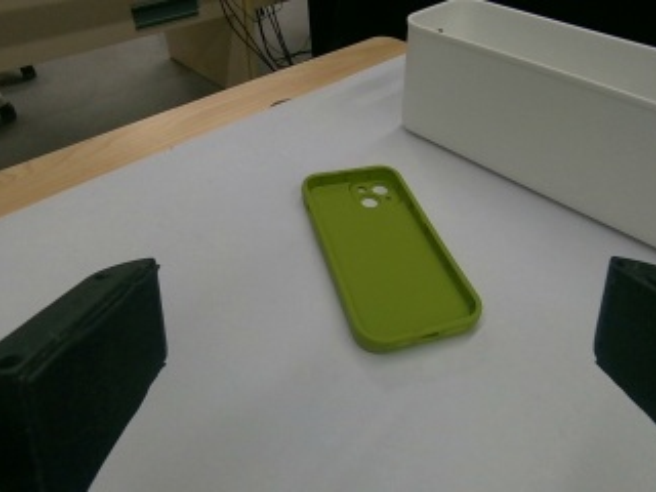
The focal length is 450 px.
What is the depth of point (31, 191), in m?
0.364
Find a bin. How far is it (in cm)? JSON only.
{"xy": [597, 124], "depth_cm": 28.4}
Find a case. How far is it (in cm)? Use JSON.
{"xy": [390, 255], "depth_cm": 29.1}
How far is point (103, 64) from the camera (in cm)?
193.5
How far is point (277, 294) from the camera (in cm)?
26.9
